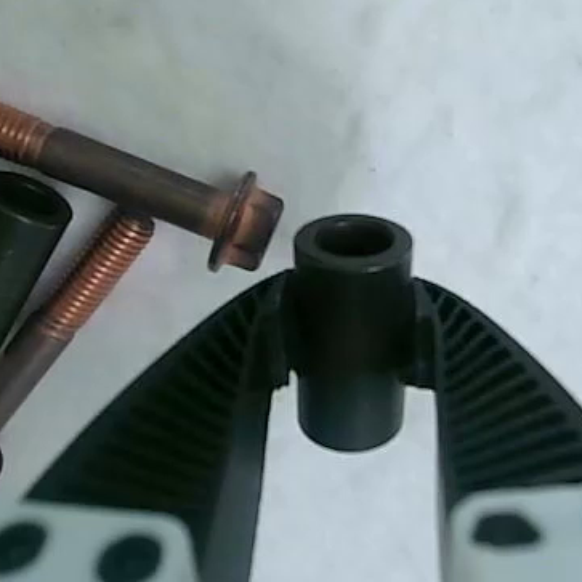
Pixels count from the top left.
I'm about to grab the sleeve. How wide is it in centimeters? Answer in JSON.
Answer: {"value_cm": 2.3}
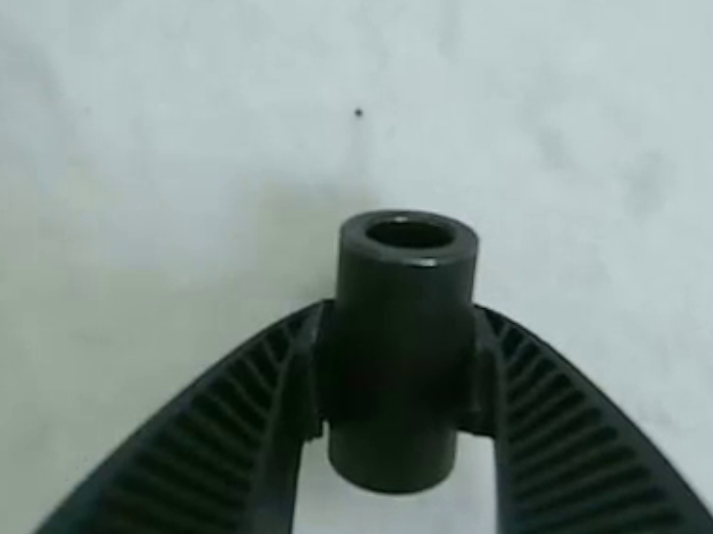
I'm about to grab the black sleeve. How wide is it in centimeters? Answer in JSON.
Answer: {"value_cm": 2.5}
